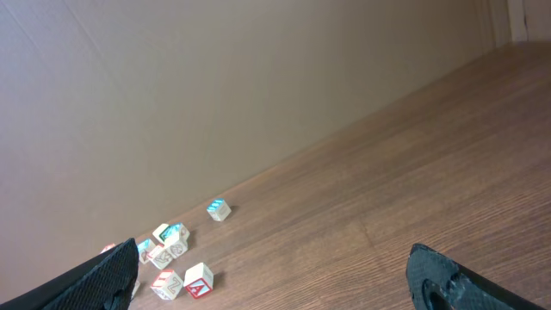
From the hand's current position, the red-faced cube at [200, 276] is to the left.
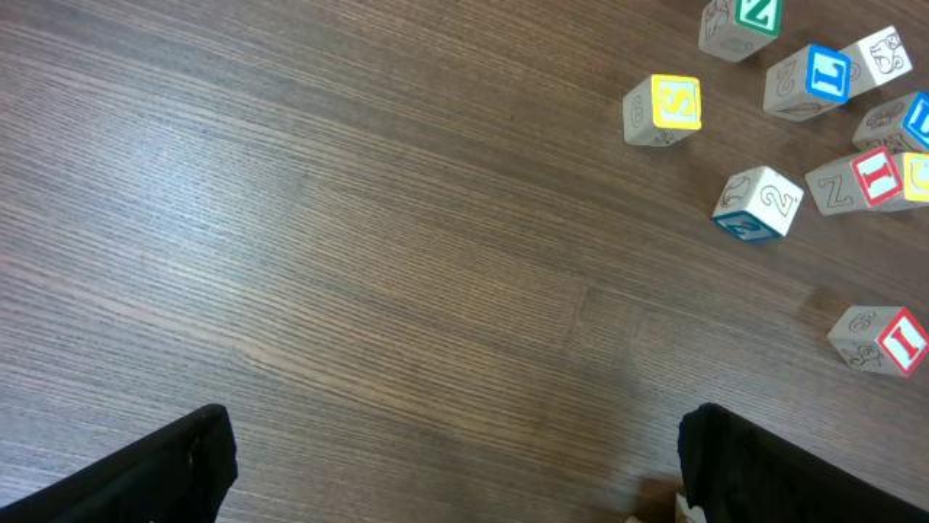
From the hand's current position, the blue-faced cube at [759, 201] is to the right.
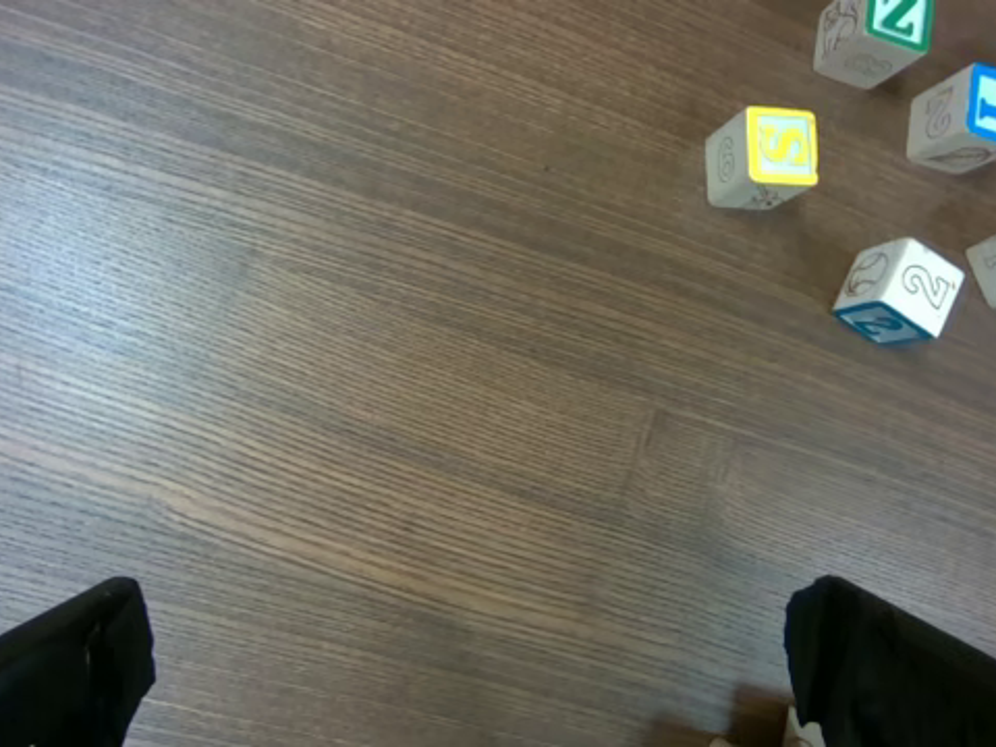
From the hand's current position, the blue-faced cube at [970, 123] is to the right.
